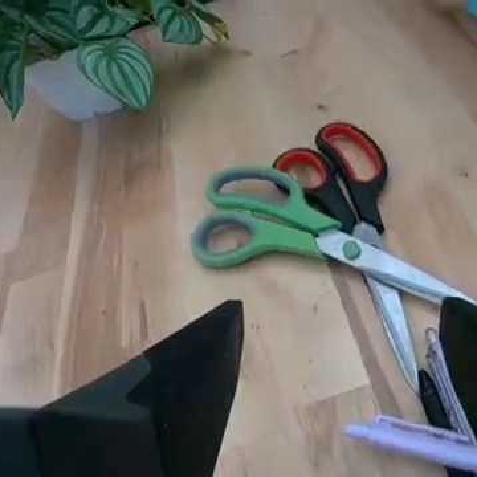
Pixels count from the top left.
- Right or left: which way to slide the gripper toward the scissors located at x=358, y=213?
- Right.
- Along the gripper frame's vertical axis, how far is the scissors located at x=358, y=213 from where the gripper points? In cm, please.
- Down by 2.2 cm.
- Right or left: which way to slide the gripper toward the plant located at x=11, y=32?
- Left.
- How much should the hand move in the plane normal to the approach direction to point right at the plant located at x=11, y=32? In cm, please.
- Left by 22.9 cm and up by 9.2 cm.
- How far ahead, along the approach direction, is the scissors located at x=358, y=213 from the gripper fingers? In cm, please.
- 16.3 cm.
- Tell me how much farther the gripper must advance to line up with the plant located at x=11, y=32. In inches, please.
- 10.3 in.
